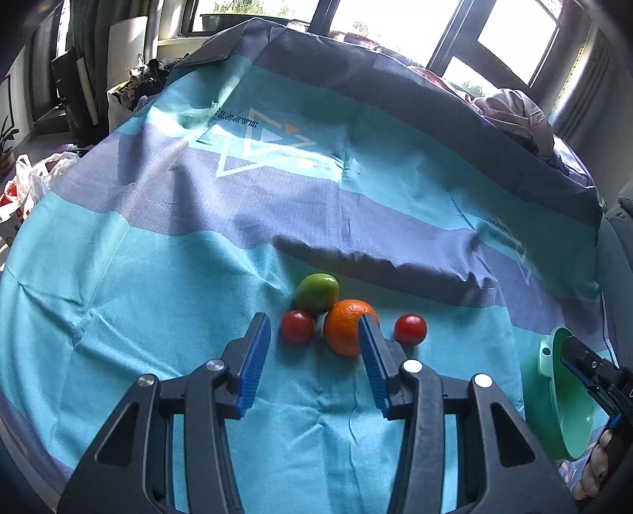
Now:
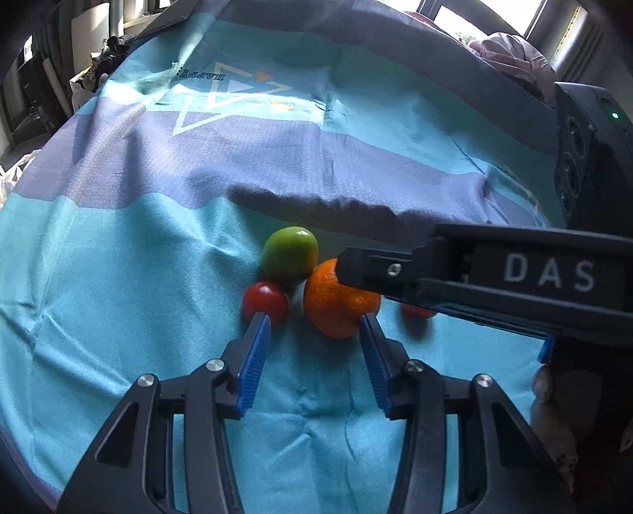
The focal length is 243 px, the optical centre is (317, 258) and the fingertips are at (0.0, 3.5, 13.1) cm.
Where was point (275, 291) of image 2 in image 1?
[306, 317]
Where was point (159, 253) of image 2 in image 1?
[219, 280]
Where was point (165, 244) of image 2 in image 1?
[225, 274]
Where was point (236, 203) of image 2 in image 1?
[279, 249]
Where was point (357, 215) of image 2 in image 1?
[366, 266]
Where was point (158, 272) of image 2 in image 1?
[218, 295]
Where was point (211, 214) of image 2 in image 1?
[261, 256]
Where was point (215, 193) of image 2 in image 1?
[263, 240]
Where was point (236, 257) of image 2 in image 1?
[279, 290]
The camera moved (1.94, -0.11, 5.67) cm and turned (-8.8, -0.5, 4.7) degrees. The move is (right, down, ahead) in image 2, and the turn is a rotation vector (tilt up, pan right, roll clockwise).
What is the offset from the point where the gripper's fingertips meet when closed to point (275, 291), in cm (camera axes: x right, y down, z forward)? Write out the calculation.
In image 1: (306, 317)
Lens distortion: small
Without the rotation = (306, 317) rotated by (8.8, 0.5, -4.7) degrees = (312, 279)
Parallax in x = 312 - 275 = 37 px
Pixels from centre = 312 - 317 = -5 px
Depth = (focal length · move right - pixels from centre · move ahead) / parallax = (243 · 1.94 - (-5) · 5.67) / 37 = (471.42 - (-28.35)) / 37 = 499.77 / 37 = 13.5 cm
Right of the camera = (x - centre x) · depth / focal length = (275 - 317) · 13.5 / 243 = -2.3 cm
Down from the camera = (y - centre y) · depth / focal length = (291 - 258) · 13.5 / 243 = 1.8 cm
From the fingertips = (right, down, depth) - fingertips = (-2.3, 1.8, 13.5) - (0.0, 3.5, 13.1) = (-2.3, -1.7, 0.4) cm
Between the fingers? maybe
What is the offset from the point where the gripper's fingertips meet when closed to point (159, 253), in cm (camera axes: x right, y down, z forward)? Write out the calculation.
In image 1: (219, 280)
Lens distortion: too large to triangulate
Estimated depth ≈ 11.8 cm
Right of the camera ≈ -9.0 cm
Down from the camera ≈ -0.3 cm
From the fingertips = (right, down, depth) - fingertips = (-9.0, -0.3, 11.8) - (0.0, 3.5, 13.1) = (-9.0, -3.8, -1.3) cm
Between the fingers? no
